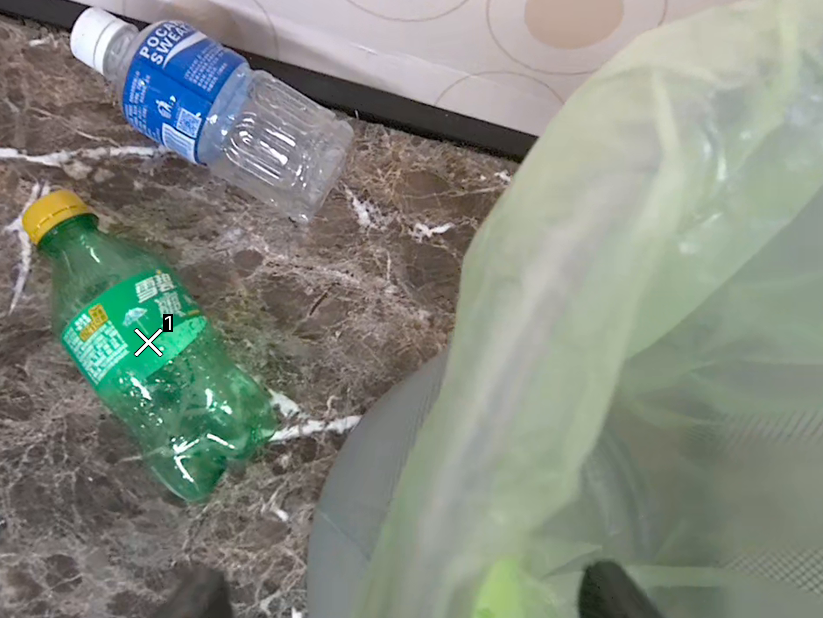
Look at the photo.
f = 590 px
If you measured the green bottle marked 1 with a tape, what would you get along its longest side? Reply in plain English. Measured end to end, the green bottle marked 1 is approximately 15.8 centimeters.
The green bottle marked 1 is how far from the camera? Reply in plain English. The green bottle marked 1 is at a depth of 27.4 centimeters.
